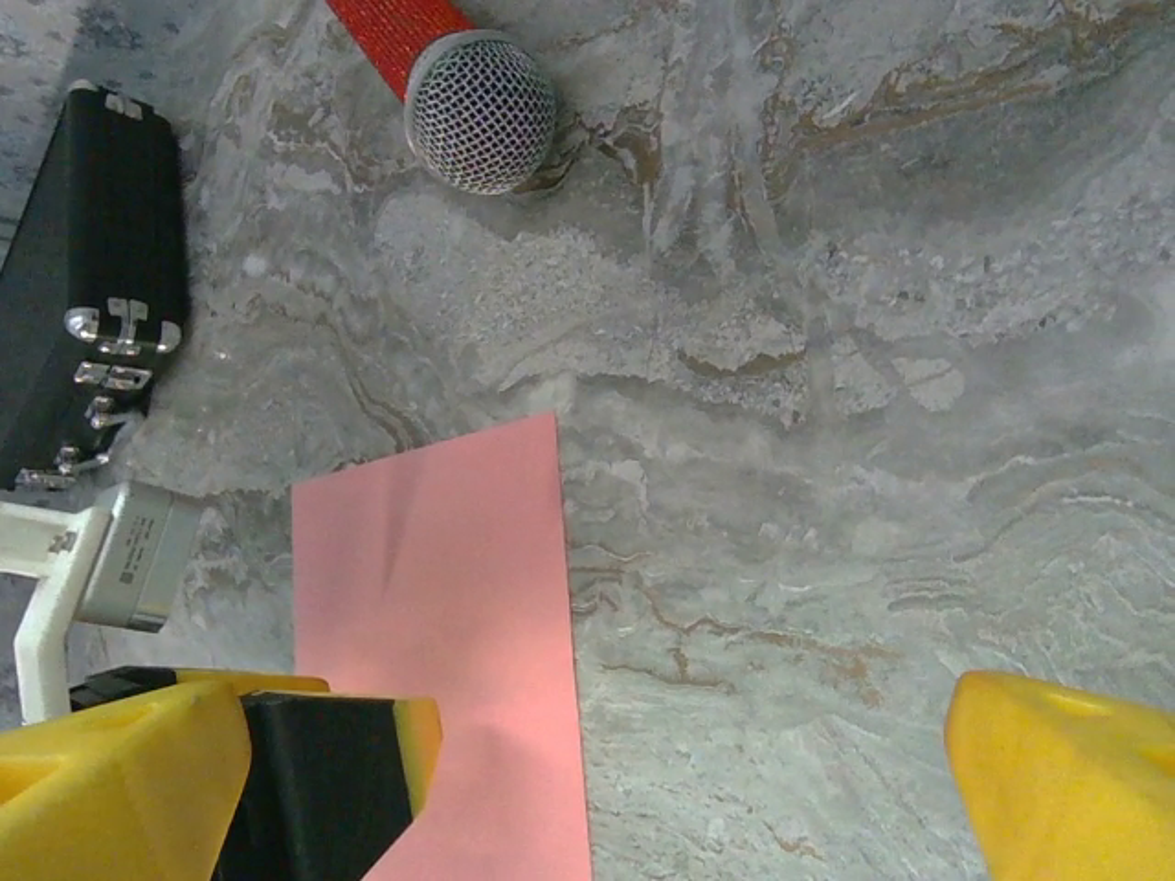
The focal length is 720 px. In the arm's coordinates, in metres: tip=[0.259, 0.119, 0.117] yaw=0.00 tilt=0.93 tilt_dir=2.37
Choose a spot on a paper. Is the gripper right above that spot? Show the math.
Paper: pixel (430, 555)
Where the gripper would land: (897, 636)
Error right in the image: about -0.183 m
Error up in the image: about 0.020 m
Image right, in the arm's axes = (cos(yaw), sin(yaw)) = (cos(0.00), sin(0.00)) = (1.000, 0.000)
Image up, in the arm's axes = (-sin(yaw), cos(yaw)) = (0.000, 1.000)
Move = error right * image right + error up * image up = -0.183 * (1.000, 0.000) + 0.020 * (0.000, 1.000) = (-0.183, 0.020) m
Target = tip + move = (0.259, 0.119) + (-0.183, 0.020) = (0.076, 0.139) m
Distance to move = sqrt((-0.183)^2 + 0.020^2) = 0.184 m
Lined up (within 0.02 m)? 0.184 >= 0.02, so no
